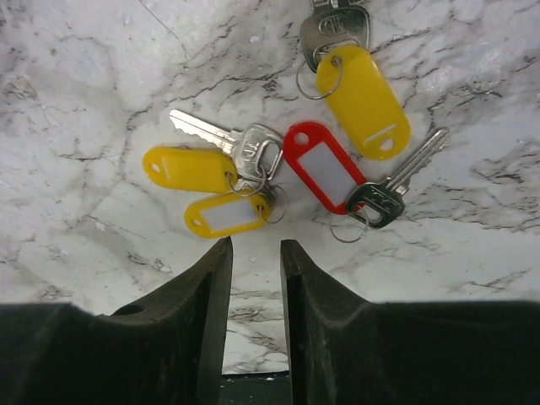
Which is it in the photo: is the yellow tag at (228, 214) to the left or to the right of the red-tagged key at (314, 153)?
left
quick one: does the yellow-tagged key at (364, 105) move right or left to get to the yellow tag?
left
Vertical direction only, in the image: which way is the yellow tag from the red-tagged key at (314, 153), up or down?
down
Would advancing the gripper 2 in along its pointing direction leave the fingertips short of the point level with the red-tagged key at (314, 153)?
no
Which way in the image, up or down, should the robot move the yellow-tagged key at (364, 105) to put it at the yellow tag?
down
